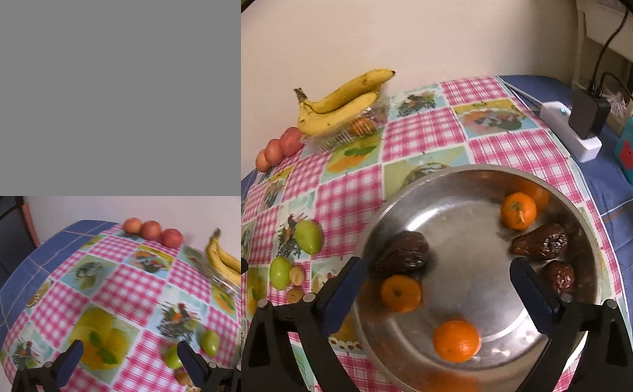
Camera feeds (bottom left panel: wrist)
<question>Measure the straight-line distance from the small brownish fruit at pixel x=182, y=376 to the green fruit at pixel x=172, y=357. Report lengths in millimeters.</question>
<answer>48</answer>
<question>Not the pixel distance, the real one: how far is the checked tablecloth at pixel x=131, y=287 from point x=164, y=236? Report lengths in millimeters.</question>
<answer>228</answer>
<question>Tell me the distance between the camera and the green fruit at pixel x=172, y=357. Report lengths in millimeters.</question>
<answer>137</answer>
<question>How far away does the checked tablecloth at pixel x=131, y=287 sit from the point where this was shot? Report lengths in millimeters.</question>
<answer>247</answer>
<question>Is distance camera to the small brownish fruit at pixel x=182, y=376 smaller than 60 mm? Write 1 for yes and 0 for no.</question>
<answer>0</answer>
